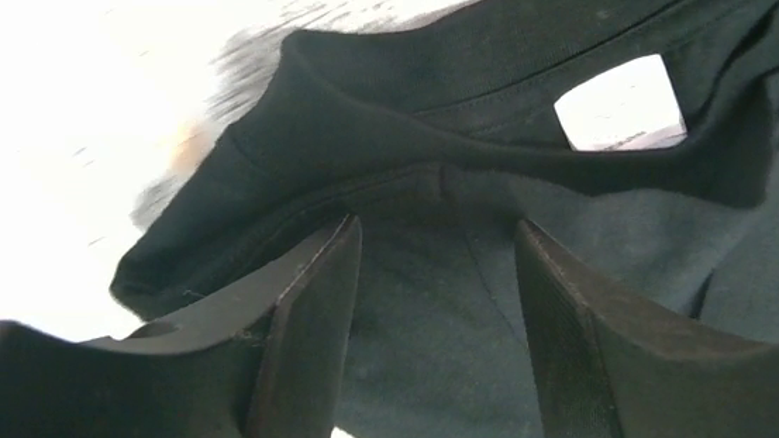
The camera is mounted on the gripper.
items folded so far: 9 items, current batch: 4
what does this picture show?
a close-up of a dark piece of fabric, probably clothing, with a white tag on it, lying on a pale surface with two dark gripper fingers in front.
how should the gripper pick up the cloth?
pinch a raised fold gently
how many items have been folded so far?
9 items
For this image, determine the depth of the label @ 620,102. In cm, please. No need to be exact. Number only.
15
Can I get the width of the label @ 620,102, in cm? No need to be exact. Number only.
3
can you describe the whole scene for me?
a dark, rumpled piece of fabric with visible seams fills most of the view, and a small white tag shows near the upper right. two dark gripper fingers reach in from the bottom. the surface behind is very bright, with some blurry grey streaks at the upper left.
